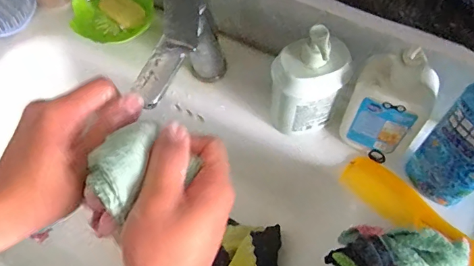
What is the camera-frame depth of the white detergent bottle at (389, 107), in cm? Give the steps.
Edge pixels: (420, 47), (381, 152)
Actual span parallel to the image plane ≈ 12.8 cm
Apparent span = sqrt((420 - 381)^2 + (152 - 47)^2) = 112 px
Focal length ≈ 440 px
Distance = focal length * actual span / apparent span = 440 * 12.8 / 112 = 50.3 cm
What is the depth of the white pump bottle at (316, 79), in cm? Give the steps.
Edge pixels: (311, 26), (311, 132)
Actual span parallel to the image plane ≈ 12.3 cm
Apparent span = 132 - 26 = 106 px
Distance = focal length * actual span / apparent span = 440 * 12.3 / 106 = 51.1 cm
